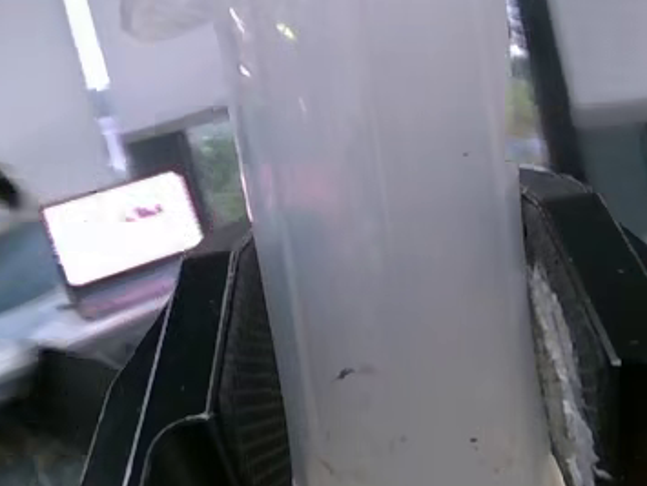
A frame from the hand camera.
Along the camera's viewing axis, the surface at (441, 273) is 0.078 m out.
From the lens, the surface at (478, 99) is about 0.077 m away.
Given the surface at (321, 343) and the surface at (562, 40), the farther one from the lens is the surface at (562, 40).
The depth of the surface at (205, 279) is 0.078 m.
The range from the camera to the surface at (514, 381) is 0.085 m.
